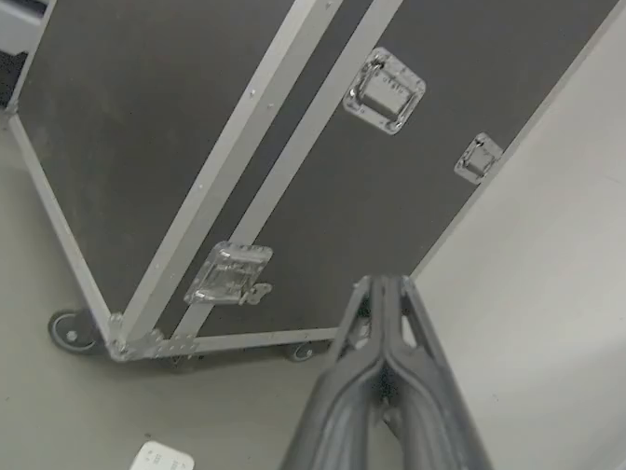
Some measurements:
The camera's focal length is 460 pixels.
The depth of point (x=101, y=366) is 0.986 m.
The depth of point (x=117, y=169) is 0.958 m.
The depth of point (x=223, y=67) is 0.783 m.
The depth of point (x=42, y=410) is 0.839 m.
